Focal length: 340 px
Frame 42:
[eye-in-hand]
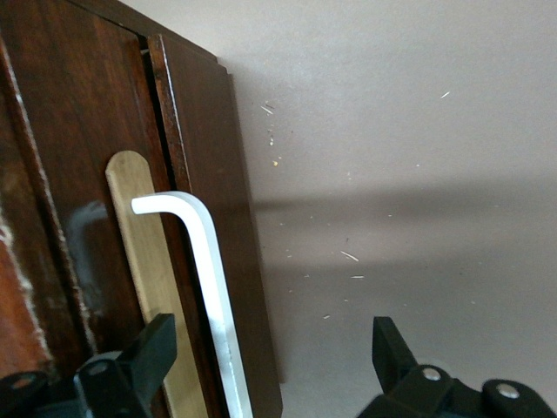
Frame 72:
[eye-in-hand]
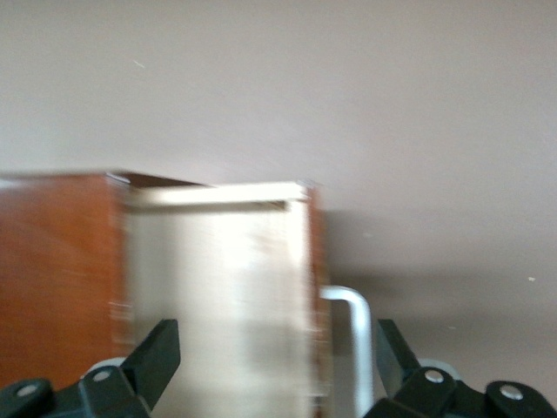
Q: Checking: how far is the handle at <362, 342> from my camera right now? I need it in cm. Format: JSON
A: {"estimate_cm": 25.0}
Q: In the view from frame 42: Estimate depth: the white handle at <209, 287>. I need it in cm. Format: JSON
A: {"estimate_cm": 15.7}
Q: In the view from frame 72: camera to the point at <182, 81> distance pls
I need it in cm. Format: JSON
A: {"estimate_cm": 41.5}
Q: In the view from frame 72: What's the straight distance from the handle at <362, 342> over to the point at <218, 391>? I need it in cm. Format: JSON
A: {"estimate_cm": 12.0}
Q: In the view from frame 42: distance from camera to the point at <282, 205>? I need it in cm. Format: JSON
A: {"estimate_cm": 29.5}
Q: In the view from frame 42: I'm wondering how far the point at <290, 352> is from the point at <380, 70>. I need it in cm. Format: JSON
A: {"estimate_cm": 26.5}
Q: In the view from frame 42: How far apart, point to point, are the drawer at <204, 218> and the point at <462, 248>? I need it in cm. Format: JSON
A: {"estimate_cm": 22.3}
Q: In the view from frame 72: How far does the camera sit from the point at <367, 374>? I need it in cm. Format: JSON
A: {"estimate_cm": 25.2}
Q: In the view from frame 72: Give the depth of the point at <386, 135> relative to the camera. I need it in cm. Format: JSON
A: {"estimate_cm": 38.8}
